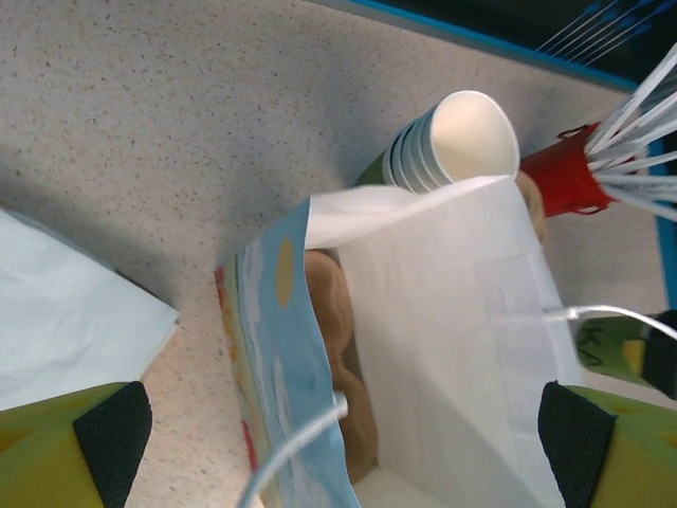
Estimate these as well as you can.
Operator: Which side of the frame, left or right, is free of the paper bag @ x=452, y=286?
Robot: Left
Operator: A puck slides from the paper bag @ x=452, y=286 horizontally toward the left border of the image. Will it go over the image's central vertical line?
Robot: Yes
